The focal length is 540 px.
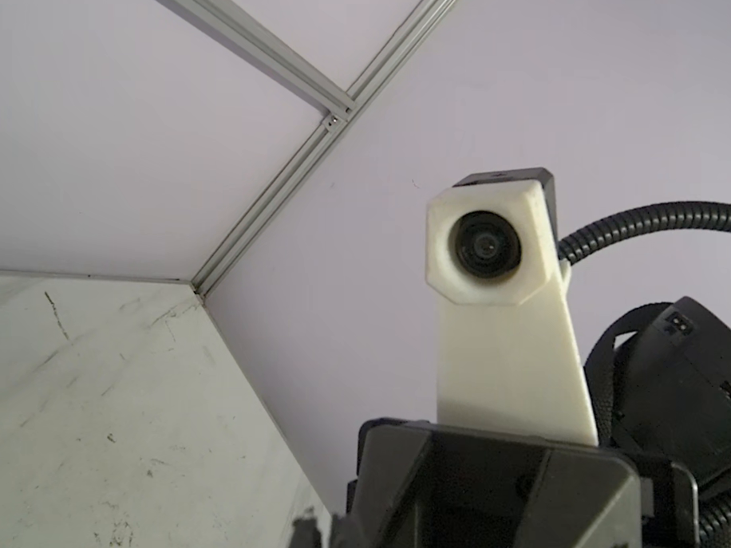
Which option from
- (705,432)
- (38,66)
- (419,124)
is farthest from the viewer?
(419,124)

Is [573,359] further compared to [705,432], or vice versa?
[705,432]

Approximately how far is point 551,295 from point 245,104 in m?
0.631

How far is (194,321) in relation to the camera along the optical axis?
840 millimetres

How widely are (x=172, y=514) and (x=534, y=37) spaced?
2.386ft

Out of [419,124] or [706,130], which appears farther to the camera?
[419,124]

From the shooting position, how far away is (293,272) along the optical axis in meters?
0.899

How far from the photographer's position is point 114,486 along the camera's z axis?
54.5 cm

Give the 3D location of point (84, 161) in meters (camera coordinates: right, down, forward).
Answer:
(-0.328, -0.123, 0.601)

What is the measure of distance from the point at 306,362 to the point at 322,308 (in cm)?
8.8

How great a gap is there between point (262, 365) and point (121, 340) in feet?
0.891

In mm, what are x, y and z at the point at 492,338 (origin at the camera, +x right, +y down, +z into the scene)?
(38, 18, 169)

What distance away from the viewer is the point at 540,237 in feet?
0.511

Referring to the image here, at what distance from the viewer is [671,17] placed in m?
0.689

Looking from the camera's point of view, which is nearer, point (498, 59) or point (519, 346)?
point (519, 346)

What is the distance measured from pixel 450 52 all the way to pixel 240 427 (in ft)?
1.953

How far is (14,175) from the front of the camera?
552 millimetres

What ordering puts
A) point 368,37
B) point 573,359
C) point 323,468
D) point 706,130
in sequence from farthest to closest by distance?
point 323,468, point 368,37, point 706,130, point 573,359

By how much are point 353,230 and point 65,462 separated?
0.495 m

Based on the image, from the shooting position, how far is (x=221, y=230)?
900 millimetres

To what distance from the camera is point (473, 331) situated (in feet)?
0.563

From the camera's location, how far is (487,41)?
0.779 meters

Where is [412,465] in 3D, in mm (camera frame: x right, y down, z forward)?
(13, 50, 156)
